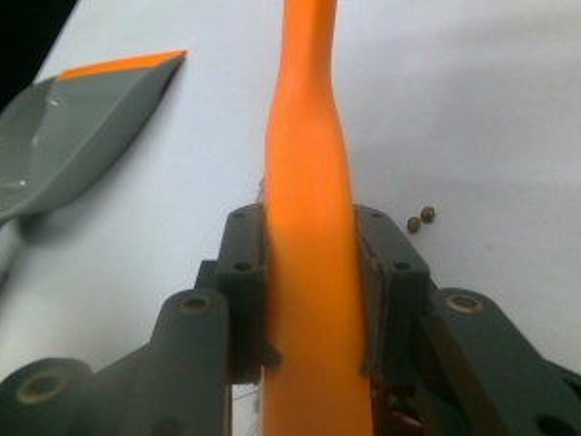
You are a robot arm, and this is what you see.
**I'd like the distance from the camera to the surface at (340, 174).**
Seen from the camera, the surface at (340, 174) lies at a depth of 9.3 cm.

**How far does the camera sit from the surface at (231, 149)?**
Seen from the camera, the surface at (231, 149) lies at a depth of 20.9 cm.

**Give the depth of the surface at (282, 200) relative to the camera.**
The camera sees the surface at (282, 200) at a depth of 8.9 cm.

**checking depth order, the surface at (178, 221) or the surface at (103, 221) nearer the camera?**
The nearer to the camera, of the surface at (178, 221) and the surface at (103, 221), is the surface at (178, 221).

